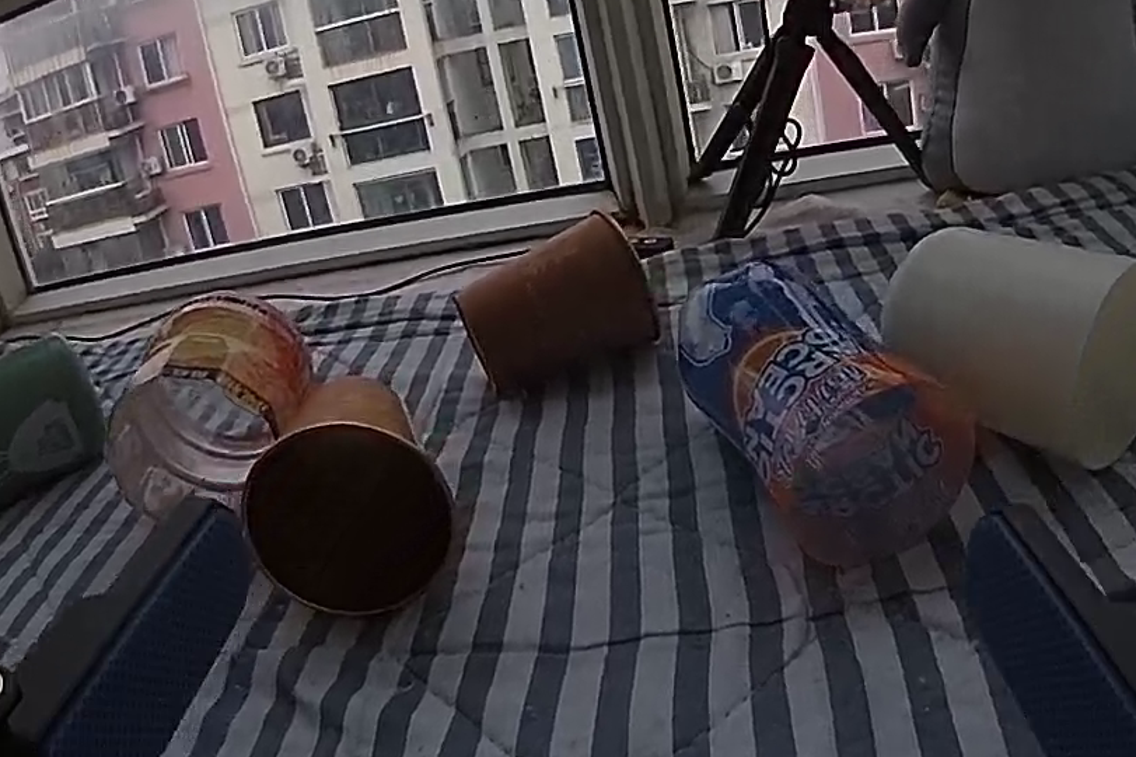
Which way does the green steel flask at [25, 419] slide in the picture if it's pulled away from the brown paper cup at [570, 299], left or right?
left
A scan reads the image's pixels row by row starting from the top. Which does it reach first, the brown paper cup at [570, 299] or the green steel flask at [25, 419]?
the brown paper cup
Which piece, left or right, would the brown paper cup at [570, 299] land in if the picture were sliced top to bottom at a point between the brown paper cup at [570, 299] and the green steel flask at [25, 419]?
right
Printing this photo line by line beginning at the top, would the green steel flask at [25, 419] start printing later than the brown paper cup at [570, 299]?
yes
